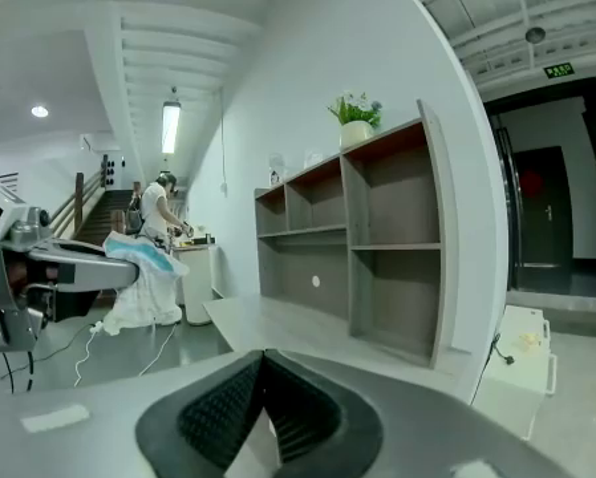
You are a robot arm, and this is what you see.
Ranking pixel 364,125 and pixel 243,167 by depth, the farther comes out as pixel 243,167.
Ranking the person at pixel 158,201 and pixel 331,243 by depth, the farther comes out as the person at pixel 158,201.
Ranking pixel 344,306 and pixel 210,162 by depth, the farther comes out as pixel 210,162.
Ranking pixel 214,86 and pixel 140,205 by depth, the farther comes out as pixel 214,86.
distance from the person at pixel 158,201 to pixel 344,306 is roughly 1.68 m
